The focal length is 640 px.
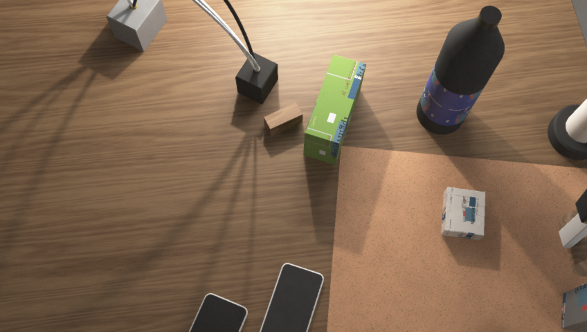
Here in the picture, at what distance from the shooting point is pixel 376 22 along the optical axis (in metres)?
1.244

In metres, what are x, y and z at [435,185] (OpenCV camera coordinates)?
(0.250, 0.035, 1.123)

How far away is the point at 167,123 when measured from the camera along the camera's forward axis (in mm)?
1162

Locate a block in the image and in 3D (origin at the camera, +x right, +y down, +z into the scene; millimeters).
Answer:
(283, 119), at (-18, -83, 1131)

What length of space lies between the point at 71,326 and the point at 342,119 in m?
0.554

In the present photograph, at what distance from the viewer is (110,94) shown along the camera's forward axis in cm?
118.2

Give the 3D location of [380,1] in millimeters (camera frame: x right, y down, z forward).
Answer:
(171, -325, 1262)

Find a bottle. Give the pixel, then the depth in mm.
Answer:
(461,72), 957 mm

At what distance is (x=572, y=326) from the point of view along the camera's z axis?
1008 millimetres

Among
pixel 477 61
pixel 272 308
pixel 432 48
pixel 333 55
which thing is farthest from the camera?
pixel 432 48

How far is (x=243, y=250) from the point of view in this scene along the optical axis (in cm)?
107.9

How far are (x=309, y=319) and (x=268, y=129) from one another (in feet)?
1.105

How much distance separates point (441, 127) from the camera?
113.2 cm

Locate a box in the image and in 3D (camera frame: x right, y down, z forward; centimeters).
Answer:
(333, 109), at (6.8, -9.4, 106.8)

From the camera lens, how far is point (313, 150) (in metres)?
1.107

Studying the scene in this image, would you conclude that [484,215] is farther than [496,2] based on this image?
No

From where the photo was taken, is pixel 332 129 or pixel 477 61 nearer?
pixel 477 61

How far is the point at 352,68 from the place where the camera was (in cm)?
109.7

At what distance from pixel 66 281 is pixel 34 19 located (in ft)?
1.713

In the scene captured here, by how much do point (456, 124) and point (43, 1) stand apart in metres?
0.825
